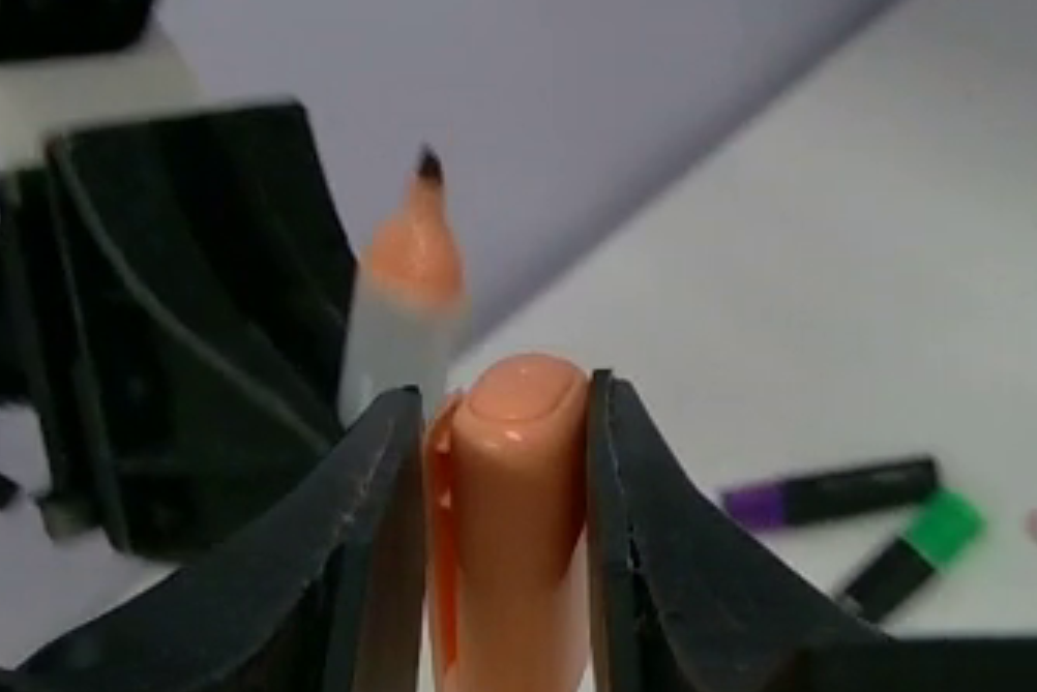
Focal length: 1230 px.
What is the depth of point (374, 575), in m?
0.10
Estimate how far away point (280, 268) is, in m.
0.28
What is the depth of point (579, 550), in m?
0.14
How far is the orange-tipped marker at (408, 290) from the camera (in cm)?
23.9
